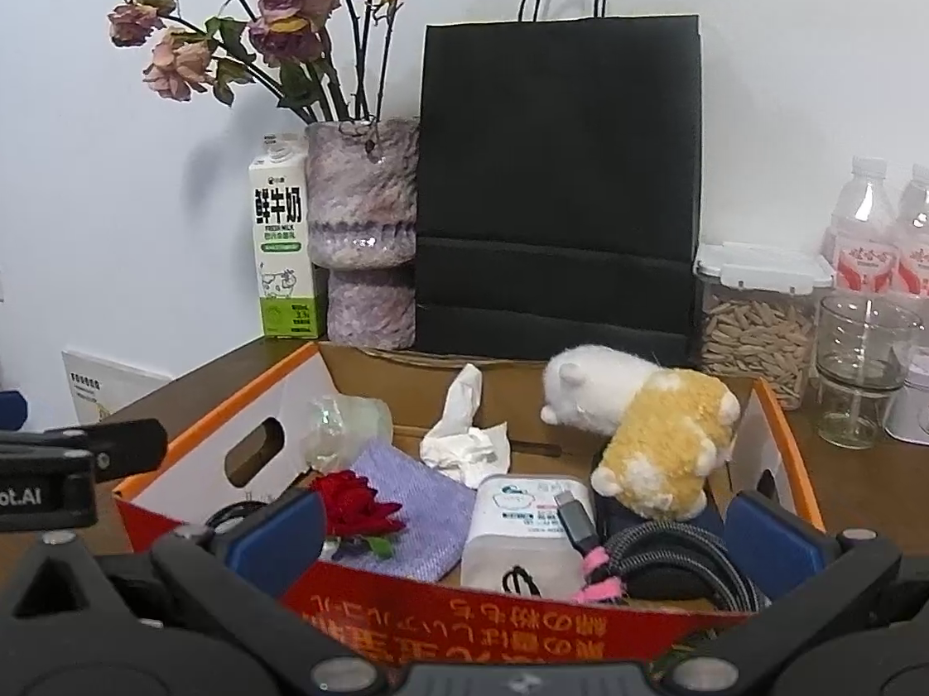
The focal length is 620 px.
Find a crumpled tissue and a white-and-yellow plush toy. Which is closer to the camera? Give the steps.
Crumpled tissue: pixel (465, 434), depth ≈ 41.5 cm
White-and-yellow plush toy: pixel (647, 422), depth ≈ 31.6 cm
Depths: 31.6 < 41.5
Answer: white-and-yellow plush toy
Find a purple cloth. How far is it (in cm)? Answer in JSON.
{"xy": [420, 496], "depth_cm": 35.7}
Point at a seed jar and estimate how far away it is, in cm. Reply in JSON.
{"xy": [759, 323], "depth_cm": 49.2}
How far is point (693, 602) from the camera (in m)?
0.284
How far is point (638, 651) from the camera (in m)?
0.211
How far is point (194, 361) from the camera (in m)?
0.907
